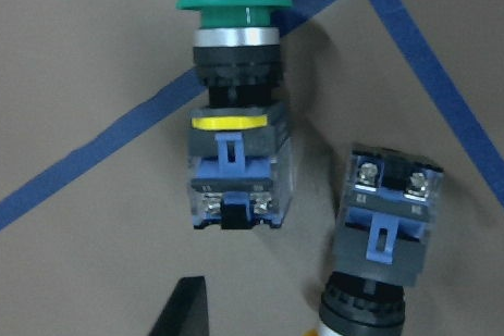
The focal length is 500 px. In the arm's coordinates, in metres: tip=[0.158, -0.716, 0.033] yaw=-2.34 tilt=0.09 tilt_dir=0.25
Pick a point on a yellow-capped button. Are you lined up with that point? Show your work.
Yellow-capped button: at (377, 268)
Going straight down, the gripper lands at: (356, 280)
Offset right in the image: about 0.007 m
Offset up in the image: about 0.006 m
Image right, in the arm's axes = (cos(yaw), sin(yaw)) = (cos(-2.34), sin(-2.34)) = (-0.696, -0.718)
Image up, in the arm's axes = (-sin(yaw), cos(yaw)) = (0.718, -0.696)
Move = offset right * image right + offset up * image up = 0.007 * (-0.696, -0.718) + 0.006 * (0.718, -0.696) = (-0.001, -0.009) m
New position = tip + move = (0.158, -0.716) + (-0.001, -0.009) = (0.157, -0.725) m
Length of the move = sqrt((-0.001)^2 + (-0.009)^2) = 0.009 m
Lined up (within 0.02 m)? 0.009 < 0.02, so yes
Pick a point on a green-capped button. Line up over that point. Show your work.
Green-capped button: at (236, 124)
Going straight down, the gripper lands at: (356, 280)
Offset right in the image: about -0.036 m
Offset up in the image: about 0.052 m
Image right, in the arm's axes = (cos(yaw), sin(yaw)) = (cos(-2.34), sin(-2.34)) = (-0.696, -0.718)
Image up, in the arm's axes = (-sin(yaw), cos(yaw)) = (0.718, -0.696)
Move = offset right * image right + offset up * image up = -0.036 * (-0.696, -0.718) + 0.052 * (0.718, -0.696) = (0.062, -0.010) m
New position = tip + move = (0.158, -0.716) + (0.062, -0.010) = (0.220, -0.726) m
Length of the move = sqrt(0.062^2 + (-0.010)^2) = 0.063 m
Already lined up (within 0.02 m)? 0.063 >= 0.02, so no
